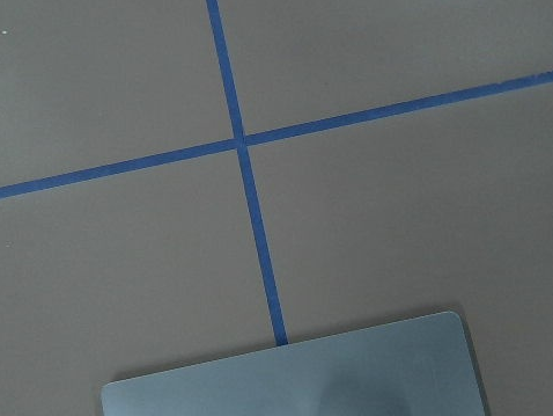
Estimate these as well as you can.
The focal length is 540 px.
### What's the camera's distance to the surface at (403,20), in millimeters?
~496 mm

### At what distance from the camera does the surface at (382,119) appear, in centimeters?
~48.2 cm

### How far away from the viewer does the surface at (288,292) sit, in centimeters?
~45.8 cm

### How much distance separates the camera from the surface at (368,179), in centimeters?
~47.3 cm

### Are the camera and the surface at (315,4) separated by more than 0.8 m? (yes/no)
no

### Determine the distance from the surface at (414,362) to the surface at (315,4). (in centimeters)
~32.7 cm

